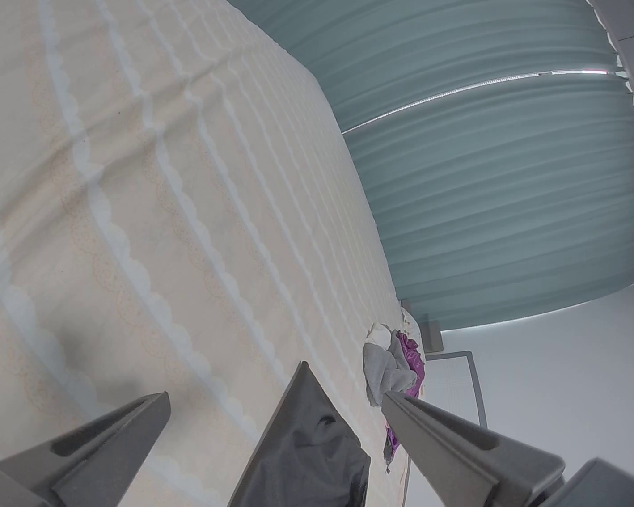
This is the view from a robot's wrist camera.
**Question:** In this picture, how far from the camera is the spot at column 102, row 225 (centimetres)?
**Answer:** Maybe 12 cm.

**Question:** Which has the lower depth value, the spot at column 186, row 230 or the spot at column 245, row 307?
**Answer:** It looks like the spot at column 186, row 230 is nearer.

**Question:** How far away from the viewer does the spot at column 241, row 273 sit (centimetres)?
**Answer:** 23 cm or so.

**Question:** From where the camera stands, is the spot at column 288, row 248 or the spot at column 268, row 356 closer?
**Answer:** It's the spot at column 268, row 356.

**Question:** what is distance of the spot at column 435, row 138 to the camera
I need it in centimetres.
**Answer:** I'd estimate 136 cm.

